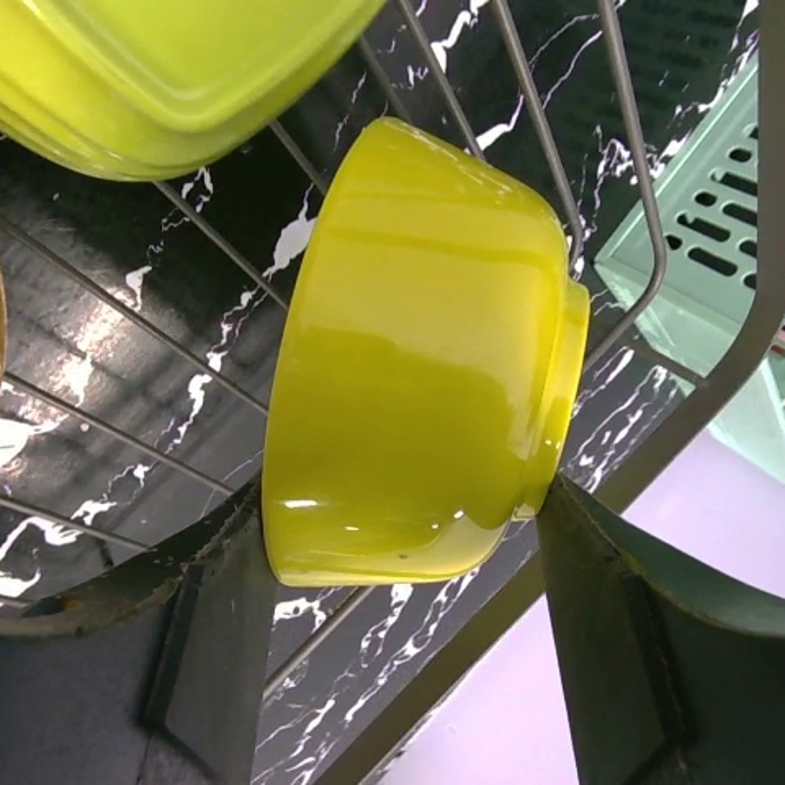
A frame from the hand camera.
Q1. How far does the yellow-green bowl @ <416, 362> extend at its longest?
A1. 8.8 cm.

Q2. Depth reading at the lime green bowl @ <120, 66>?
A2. 9.2 cm.

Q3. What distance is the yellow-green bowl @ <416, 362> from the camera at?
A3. 10.9 cm.

